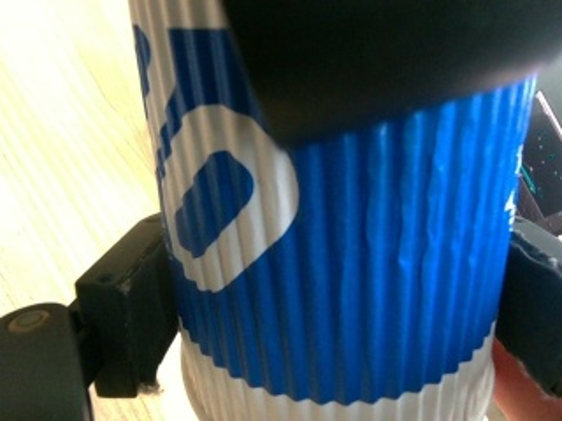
Question: Need depth of the point at (48, 146) from the camera. In centimeters, please. Leave out the unit.
Answer: 16.8

Question: Judge whether the point at (86, 93) lies more than 50 cm away from the camera. (Y/N)
Answer: N

Question: What's the camera's distance to the point at (53, 276)? In centimeters, please. Leave out the unit.
Answer: 14.2

Question: Determine whether the point at (83, 335) is located at a distance greater than 14 cm from the camera. (Y/N)
Answer: N

